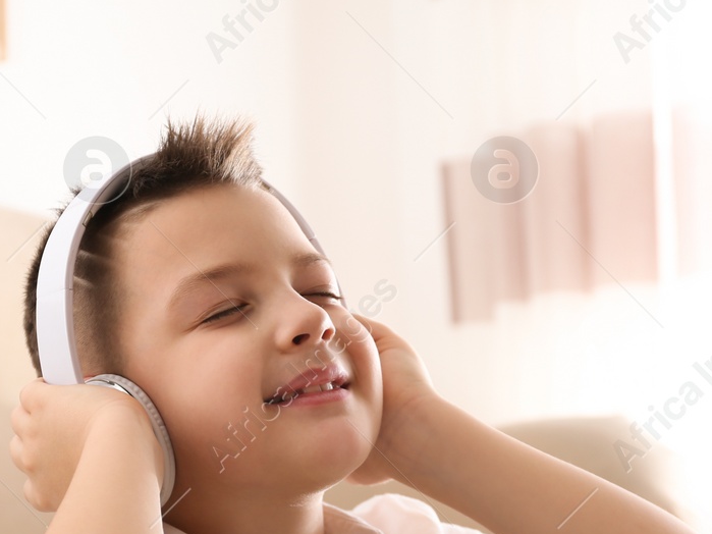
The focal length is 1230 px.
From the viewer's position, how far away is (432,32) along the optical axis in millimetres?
2406

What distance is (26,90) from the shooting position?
6.84 feet

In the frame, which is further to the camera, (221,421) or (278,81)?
(278,81)

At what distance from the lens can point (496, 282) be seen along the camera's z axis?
224 cm

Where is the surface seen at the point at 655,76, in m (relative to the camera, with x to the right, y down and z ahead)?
(0.49, -0.31, 2.08)

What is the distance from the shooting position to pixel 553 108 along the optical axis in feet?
7.17

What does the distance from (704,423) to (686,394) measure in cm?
5

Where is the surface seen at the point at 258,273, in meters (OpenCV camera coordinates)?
(-0.07, 0.01, 0.88)

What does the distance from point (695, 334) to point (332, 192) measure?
91 centimetres

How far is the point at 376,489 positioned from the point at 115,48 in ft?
3.60

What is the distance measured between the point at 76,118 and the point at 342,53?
0.67 meters

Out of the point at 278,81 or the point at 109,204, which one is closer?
the point at 109,204

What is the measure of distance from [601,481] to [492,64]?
4.81ft

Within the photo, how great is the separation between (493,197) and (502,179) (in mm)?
35

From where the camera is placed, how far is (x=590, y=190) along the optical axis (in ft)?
6.94

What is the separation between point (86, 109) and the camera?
2.16 m

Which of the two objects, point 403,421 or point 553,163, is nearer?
point 403,421

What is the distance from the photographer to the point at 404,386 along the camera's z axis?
96cm

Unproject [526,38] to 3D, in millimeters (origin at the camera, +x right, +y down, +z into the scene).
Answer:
(299, -401, 2241)

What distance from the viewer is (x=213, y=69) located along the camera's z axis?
2.39 metres

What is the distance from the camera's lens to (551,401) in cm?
214

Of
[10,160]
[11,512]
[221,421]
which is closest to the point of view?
[221,421]

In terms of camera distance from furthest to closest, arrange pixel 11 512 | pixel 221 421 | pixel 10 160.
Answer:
pixel 10 160, pixel 11 512, pixel 221 421
